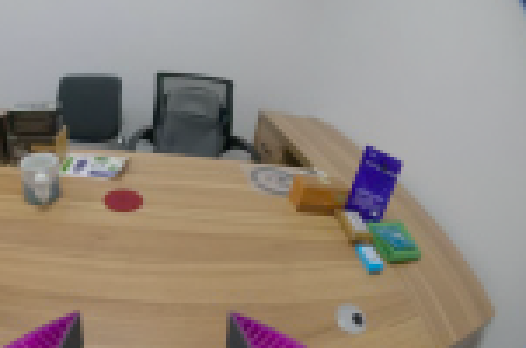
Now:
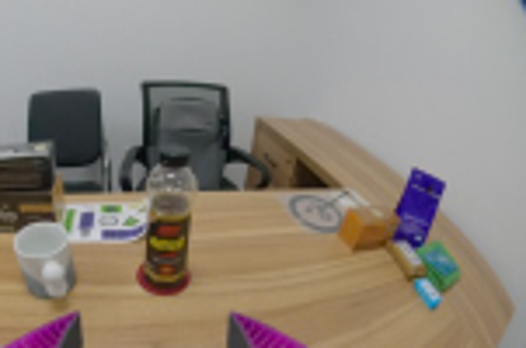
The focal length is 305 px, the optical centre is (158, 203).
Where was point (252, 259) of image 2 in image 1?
[198, 200]
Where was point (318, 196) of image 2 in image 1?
[283, 170]
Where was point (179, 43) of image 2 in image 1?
[195, 40]
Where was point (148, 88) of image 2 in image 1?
[161, 78]
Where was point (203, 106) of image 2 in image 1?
[206, 95]
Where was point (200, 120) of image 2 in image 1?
[203, 107]
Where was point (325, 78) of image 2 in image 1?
[330, 80]
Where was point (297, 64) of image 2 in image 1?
[307, 66]
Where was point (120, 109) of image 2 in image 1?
[139, 96]
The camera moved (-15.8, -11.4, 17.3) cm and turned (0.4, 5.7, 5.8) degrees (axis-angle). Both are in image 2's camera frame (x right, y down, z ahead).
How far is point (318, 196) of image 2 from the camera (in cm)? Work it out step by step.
Same point in image 1: (283, 170)
Lens distortion: too large to triangulate
Estimated depth: about 79.0 cm
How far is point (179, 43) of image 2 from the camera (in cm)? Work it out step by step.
Same point in image 1: (195, 40)
Lens distortion: too large to triangulate
Estimated depth: about 153.0 cm
